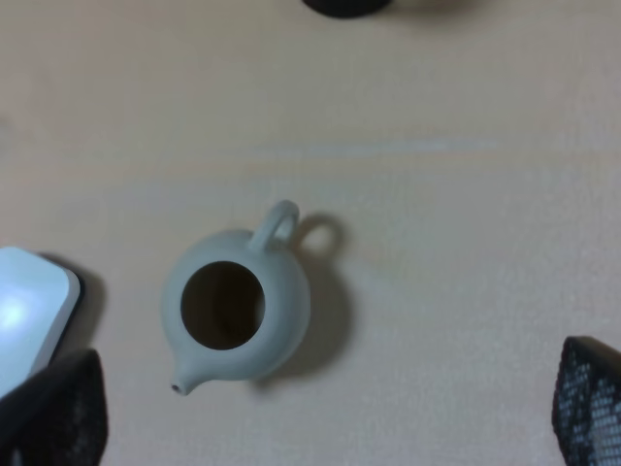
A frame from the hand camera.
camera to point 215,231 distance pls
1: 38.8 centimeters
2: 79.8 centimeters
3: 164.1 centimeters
1: 38.8 centimeters
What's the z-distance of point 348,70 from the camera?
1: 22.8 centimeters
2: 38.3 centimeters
2: 38.3 centimeters
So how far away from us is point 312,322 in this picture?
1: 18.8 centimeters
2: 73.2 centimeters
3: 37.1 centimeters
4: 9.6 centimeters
3: 37.1 centimeters
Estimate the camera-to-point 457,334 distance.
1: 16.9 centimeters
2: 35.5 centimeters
2: 35.5 centimeters
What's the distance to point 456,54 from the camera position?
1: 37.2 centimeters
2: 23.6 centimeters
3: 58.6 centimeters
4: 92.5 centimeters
1: 37.2 centimeters
